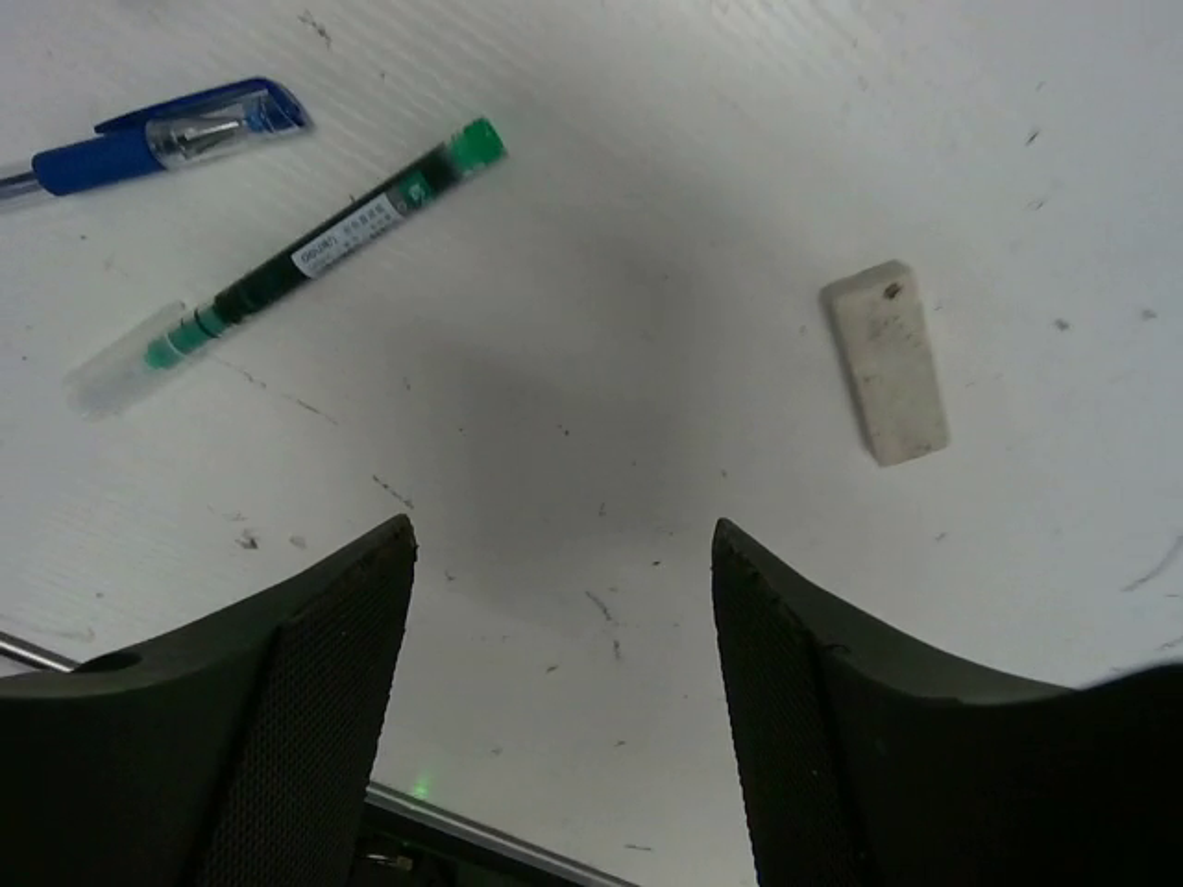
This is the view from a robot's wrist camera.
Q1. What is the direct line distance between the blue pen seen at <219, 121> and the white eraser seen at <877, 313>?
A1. They're about 16.2 cm apart.

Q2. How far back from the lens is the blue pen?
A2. Approximately 16.3 cm.

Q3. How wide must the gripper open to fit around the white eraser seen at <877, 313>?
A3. Roughly 2.1 cm.

